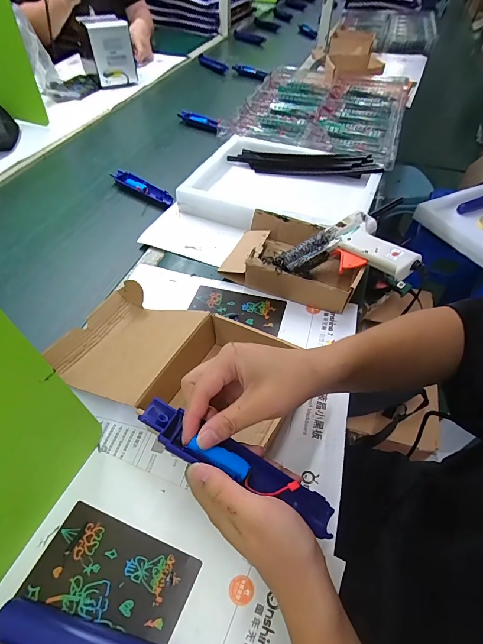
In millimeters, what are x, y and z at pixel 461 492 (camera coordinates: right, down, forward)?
(258, 204, 370)

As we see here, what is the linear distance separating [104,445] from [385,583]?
0.353 metres

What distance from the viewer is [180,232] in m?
0.651

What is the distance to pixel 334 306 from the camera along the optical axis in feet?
1.679

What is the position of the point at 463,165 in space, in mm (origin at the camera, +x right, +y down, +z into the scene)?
(1201, -805, 1957)

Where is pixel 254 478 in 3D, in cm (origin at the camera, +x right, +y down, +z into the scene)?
(1.1, 12.6, 25.4)

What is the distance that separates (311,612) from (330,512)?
74mm

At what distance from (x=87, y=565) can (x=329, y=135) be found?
961 millimetres

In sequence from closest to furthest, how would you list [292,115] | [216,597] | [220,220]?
[216,597]
[220,220]
[292,115]

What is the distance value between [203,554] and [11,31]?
3.391 ft

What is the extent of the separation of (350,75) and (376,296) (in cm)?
63.4

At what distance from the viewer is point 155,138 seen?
3.197 ft

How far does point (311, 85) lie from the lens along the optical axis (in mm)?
1083

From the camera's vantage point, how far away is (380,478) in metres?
0.475

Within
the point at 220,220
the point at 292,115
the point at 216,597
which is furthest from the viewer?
the point at 292,115

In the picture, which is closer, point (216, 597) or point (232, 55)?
point (216, 597)

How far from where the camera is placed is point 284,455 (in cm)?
36.6

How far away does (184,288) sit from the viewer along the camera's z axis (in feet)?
1.890

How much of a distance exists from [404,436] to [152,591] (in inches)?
26.64

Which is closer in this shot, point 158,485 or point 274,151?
point 158,485

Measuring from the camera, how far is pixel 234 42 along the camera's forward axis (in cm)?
147.5

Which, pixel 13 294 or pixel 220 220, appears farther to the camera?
pixel 220 220

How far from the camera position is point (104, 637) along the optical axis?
251 millimetres
